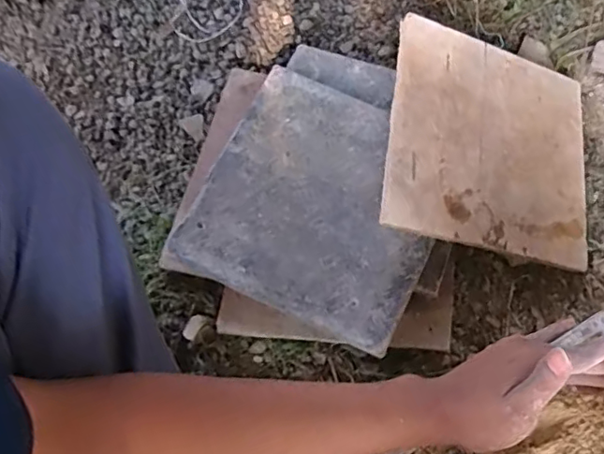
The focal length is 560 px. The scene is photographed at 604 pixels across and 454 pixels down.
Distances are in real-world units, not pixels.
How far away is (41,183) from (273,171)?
29.2cm

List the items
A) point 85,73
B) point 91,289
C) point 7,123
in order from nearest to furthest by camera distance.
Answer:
point 7,123 → point 91,289 → point 85,73

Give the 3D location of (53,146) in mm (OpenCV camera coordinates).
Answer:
(-143, -48, 361)

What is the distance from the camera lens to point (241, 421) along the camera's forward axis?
382 mm

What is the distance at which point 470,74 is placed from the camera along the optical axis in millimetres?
597

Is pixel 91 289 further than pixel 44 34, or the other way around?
pixel 44 34

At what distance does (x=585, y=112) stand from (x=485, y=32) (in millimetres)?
167

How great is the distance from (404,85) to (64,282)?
0.366m

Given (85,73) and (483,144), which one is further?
(85,73)

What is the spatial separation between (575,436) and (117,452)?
1.108ft

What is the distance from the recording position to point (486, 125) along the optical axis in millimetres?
591

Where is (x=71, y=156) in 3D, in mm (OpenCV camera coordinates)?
(-138, -44, 372)

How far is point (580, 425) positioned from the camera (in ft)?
1.423

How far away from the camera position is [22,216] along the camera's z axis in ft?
1.145

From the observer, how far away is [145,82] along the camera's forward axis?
0.740m

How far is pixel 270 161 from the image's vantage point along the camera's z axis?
0.623m

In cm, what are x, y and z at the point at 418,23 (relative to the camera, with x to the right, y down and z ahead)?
(12.8, -22.2, 59.4)

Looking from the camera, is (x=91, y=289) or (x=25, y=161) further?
(x=91, y=289)

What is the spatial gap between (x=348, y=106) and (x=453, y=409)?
36.2cm

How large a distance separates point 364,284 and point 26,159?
0.326 m

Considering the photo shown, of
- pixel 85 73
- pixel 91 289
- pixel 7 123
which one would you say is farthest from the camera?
pixel 85 73

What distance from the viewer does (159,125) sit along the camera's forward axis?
721mm

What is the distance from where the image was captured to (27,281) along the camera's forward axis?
35.7 cm
